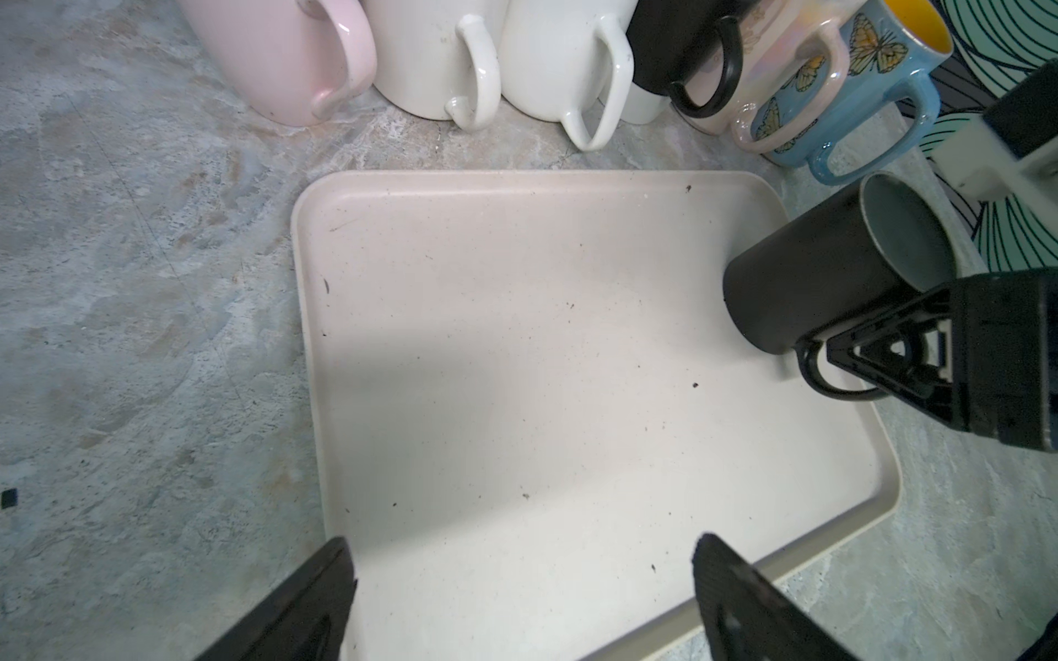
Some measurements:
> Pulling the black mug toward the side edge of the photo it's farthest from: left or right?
Left.
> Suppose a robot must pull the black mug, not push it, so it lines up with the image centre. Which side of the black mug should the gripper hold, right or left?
Left.
